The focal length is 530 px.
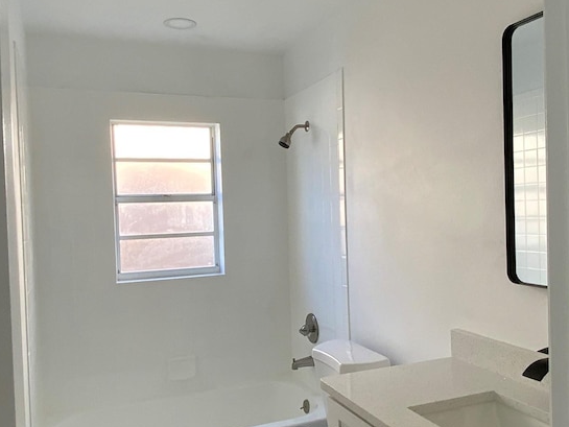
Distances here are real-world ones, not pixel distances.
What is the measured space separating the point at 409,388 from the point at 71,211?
222cm

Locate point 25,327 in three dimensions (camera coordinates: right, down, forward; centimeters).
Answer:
(-95, 42, 195)

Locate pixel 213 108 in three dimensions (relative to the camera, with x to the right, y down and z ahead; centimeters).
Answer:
(-44, -66, 331)

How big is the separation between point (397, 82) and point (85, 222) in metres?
1.91

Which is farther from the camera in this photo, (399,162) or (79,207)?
(79,207)

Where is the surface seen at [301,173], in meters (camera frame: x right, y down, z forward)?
(0.10, -0.24, 3.26)

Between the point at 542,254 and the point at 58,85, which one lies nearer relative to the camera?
the point at 542,254

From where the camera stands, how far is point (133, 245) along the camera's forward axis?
328cm

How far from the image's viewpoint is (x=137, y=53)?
10.4ft

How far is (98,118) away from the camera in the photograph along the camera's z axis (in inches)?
121

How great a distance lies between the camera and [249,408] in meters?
3.32

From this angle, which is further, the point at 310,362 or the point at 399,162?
the point at 310,362

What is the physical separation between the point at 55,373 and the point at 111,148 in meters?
1.32

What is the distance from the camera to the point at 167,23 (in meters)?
2.85

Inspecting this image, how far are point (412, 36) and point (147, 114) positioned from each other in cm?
171

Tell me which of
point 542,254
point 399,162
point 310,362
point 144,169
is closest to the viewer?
point 542,254

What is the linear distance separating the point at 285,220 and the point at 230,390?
1.14 m

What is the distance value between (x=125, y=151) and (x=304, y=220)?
1171 mm

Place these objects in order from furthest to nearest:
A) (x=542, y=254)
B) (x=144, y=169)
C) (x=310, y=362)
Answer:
(x=144, y=169), (x=310, y=362), (x=542, y=254)

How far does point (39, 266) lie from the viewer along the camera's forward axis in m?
2.95

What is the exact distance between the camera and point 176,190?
338cm

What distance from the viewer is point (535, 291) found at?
1.55 meters

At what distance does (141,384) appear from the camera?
3.18m
